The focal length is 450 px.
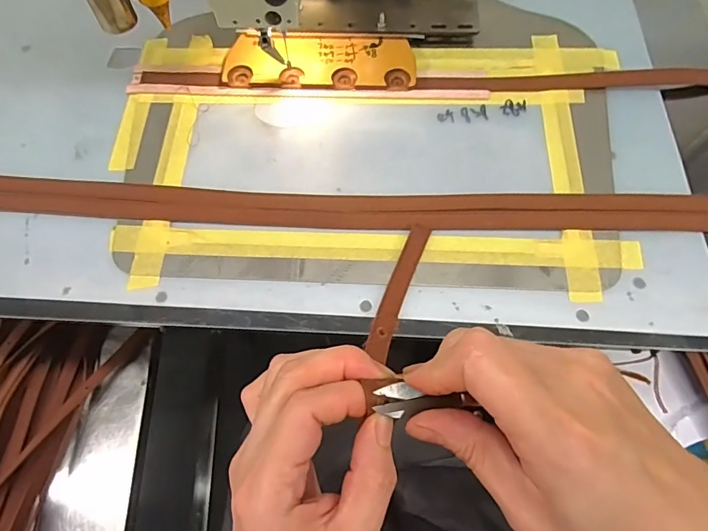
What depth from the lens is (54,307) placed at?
1.130 feet

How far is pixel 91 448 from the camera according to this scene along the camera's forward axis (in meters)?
0.544

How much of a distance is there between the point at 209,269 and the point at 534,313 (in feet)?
0.824

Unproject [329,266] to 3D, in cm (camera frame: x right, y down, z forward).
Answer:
(-1.9, 0.1, 35.8)

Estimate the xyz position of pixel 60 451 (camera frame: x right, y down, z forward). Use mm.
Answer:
(-358, 227, 537)

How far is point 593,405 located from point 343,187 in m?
0.276

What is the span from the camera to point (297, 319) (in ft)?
1.121

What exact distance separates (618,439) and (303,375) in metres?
0.117

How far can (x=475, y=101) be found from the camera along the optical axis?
42.4cm

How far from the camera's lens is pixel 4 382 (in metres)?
0.533

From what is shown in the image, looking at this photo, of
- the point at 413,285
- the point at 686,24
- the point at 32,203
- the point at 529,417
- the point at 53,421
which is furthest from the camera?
the point at 53,421

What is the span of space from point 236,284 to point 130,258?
92 millimetres

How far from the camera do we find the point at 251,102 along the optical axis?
1.401 ft

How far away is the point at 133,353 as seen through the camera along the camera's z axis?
593 millimetres

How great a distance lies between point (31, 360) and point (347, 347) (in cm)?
53.4

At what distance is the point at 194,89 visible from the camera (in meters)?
0.433

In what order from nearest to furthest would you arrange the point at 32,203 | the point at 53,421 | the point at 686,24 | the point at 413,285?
the point at 413,285 < the point at 32,203 < the point at 686,24 < the point at 53,421

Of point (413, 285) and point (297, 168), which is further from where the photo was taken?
point (297, 168)

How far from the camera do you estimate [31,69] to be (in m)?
0.453

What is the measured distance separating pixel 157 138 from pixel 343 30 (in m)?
0.208

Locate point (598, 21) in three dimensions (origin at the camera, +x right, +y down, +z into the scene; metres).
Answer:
(0.251, -0.251, 0.481)

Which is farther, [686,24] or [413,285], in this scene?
[686,24]
